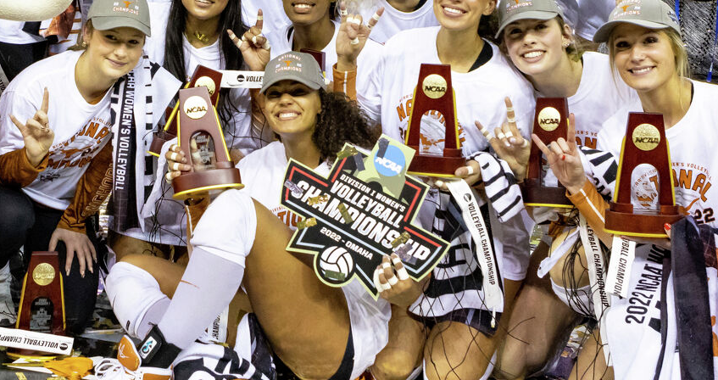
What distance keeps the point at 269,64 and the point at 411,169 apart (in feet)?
2.14

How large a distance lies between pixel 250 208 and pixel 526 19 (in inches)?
49.3

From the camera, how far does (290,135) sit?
14.1ft

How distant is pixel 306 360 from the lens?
4.26 m

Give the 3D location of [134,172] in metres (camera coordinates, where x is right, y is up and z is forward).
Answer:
(-0.91, 0.07, 4.52)

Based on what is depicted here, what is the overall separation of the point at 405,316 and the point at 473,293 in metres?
0.28

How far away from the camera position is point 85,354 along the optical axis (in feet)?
14.7

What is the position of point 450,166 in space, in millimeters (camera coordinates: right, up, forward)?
(327, 89, 4230)

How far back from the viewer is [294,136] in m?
4.30

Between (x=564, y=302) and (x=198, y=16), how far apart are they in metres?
1.84

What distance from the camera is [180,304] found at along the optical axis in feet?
13.2

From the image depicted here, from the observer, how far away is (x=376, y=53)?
4.66 m

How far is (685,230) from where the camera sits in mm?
3894

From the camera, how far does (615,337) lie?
13.1 ft

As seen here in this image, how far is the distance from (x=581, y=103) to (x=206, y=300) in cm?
166

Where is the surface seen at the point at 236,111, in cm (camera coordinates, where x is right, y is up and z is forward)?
(-51, 33, 470)

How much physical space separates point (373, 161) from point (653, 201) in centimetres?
94

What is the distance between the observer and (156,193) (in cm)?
447

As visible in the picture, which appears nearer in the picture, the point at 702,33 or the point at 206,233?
the point at 206,233
